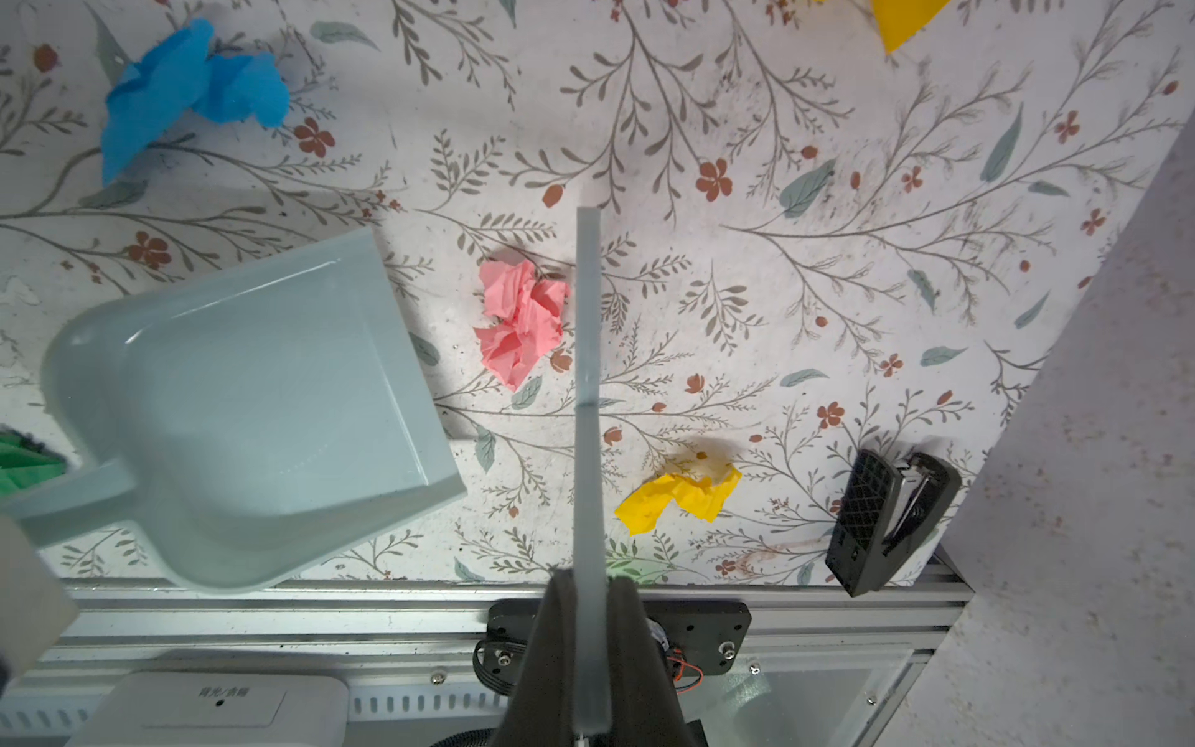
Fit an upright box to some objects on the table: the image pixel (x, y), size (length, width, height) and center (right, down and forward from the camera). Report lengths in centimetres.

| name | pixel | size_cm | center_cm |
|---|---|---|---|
| blue crumpled paper | [178, 75] | [8.4, 3.7, 2.4] | [-15.7, -9.7, 15.2] |
| yellow crumpled paper | [640, 512] | [7.5, 3.6, 3.1] | [5.0, 7.3, 26.1] |

